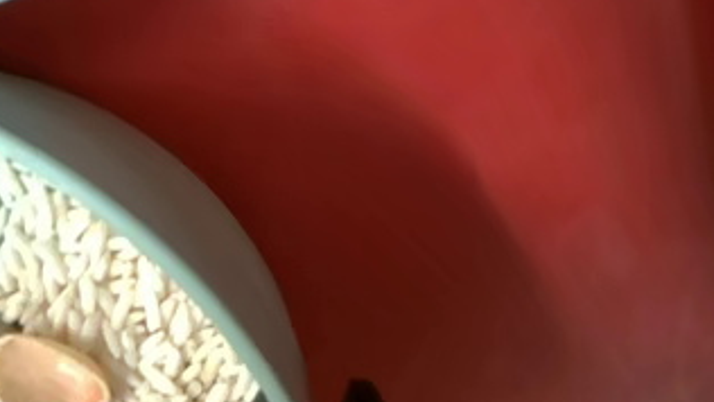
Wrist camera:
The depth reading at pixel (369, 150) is 10.7 cm.
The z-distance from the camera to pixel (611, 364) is 12.4 cm.
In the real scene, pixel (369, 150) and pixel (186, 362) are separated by 4.1 cm, point to point.
